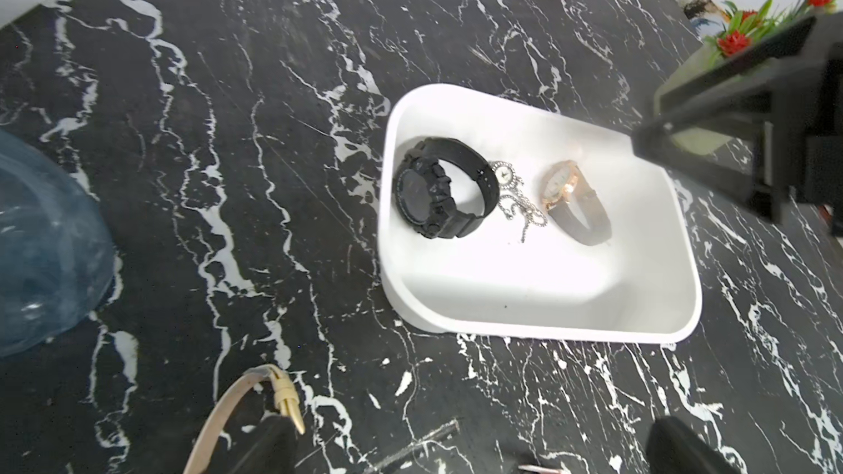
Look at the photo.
Should someone behind the camera, looking the same way, grab the beige watch located at (564, 180) with their left or right hand if they want to reach across their body?
Answer:
Left.
A vertical partition drawn in the image halfway between the black watch located at (427, 208) and the beige watch located at (564, 180) splits the picture in two. Which part holds the black watch located at (427, 208): left or right?
Answer:
Left.
